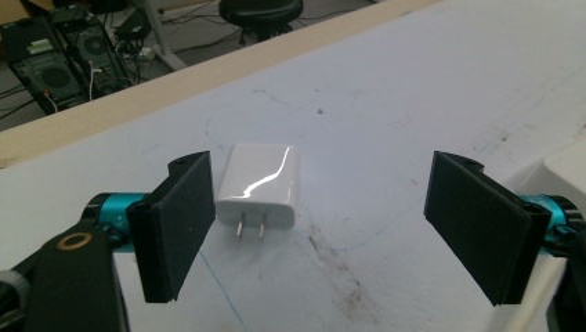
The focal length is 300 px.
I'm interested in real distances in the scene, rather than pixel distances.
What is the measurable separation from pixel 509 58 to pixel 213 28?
1.93 metres

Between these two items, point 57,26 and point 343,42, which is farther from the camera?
point 57,26

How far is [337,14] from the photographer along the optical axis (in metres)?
2.09

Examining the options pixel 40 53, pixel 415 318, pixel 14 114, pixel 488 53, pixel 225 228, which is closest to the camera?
pixel 415 318

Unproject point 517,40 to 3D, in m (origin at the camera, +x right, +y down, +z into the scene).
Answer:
(0.269, -0.150, 0.356)

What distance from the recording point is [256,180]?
0.583 ft

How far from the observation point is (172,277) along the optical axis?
0.07m

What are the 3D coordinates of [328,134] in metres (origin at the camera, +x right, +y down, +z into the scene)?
(0.029, -0.025, 0.246)

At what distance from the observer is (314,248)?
0.585 feet

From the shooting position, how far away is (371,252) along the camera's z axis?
176 mm

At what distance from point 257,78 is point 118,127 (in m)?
0.14

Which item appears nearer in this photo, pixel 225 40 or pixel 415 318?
pixel 415 318

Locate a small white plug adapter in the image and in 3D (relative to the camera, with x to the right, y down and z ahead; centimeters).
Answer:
(259, 183), at (-2.0, 1.0, 17.6)

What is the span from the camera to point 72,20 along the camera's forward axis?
46.94 inches

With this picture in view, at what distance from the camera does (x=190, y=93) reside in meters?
0.32

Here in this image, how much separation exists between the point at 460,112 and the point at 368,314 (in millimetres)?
198

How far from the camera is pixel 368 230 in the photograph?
0.19 meters

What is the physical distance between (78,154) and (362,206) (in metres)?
0.22
